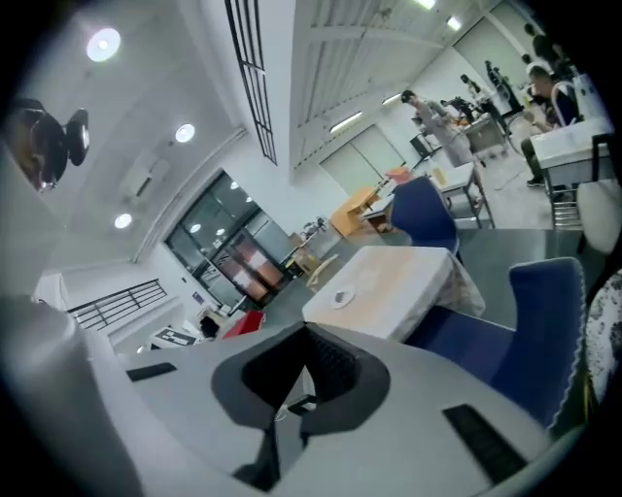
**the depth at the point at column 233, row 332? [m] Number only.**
1.55

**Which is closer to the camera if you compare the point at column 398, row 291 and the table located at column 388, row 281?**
point at column 398, row 291

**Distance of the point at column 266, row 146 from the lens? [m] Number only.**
3.47

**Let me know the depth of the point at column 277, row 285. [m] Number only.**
4.98

